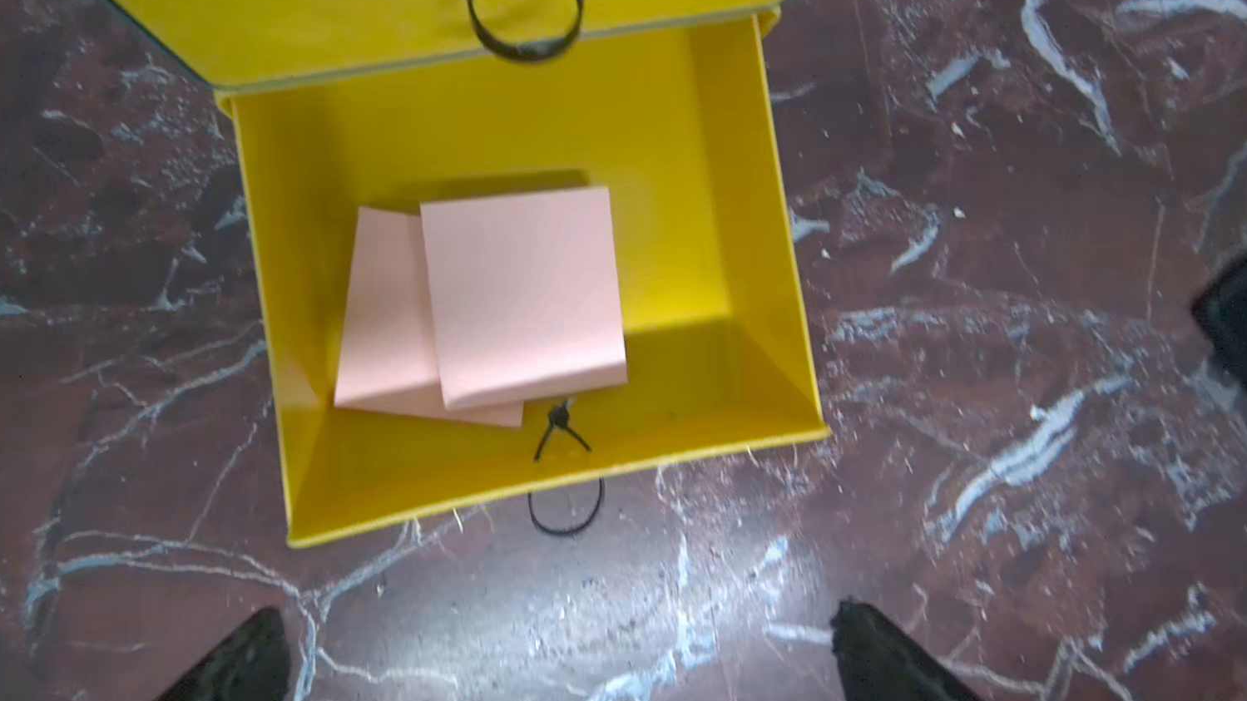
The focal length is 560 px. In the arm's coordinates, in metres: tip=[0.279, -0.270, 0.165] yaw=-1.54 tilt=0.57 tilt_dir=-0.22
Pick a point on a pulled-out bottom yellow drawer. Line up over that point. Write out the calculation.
Pulled-out bottom yellow drawer: pixel (644, 118)
Where the gripper would land: (520, 501)
Offset right in the image ≈ 0.062 m
Offset up in the image ≈ 0.147 m
Image right, in the arm's axes = (cos(yaw), sin(yaw)) = (cos(-1.54), sin(-1.54)) = (0.031, -1.000)
Image up, in the arm's axes = (-sin(yaw), cos(yaw)) = (1.000, 0.031)
Move = offset right * image right + offset up * image up = 0.062 * (0.031, -1.000) + 0.147 * (1.000, 0.031) = (0.149, -0.057) m
Target = tip + move = (0.279, -0.270) + (0.149, -0.057) = (0.428, -0.327) m
Distance to move = sqrt(0.149^2 + (-0.057)^2) = 0.160 m
Lined up already (within 0.02 m)? 0.160 >= 0.02, so no
